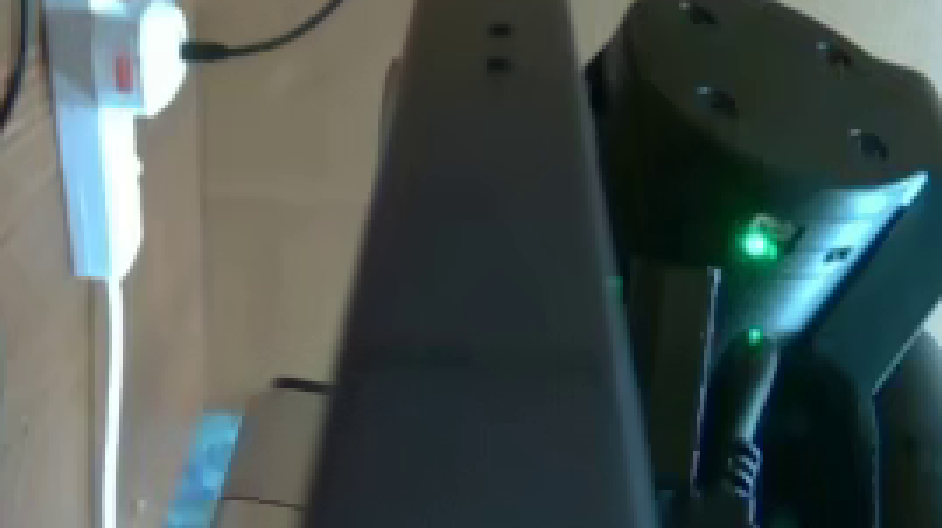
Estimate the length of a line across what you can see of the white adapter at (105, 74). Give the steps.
True size ≈ 6.3 cm
Edges: (52, 80), (184, 67)
Size in pixels = √((184 - 52)² + (80 - 67)²) = 133 px
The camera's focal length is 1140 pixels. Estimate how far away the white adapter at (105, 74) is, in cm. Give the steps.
Depth = focal length × true size / size in pixels = 1140 × 6.3 / 133 = 54.0 cm
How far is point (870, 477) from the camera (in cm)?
22.2
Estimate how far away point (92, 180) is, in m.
0.58
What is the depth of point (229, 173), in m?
0.96
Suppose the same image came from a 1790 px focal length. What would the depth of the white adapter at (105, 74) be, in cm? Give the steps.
Depth = focal length × true size / size in pixels = 1790 × 6.3 / 133 = 84.8 cm
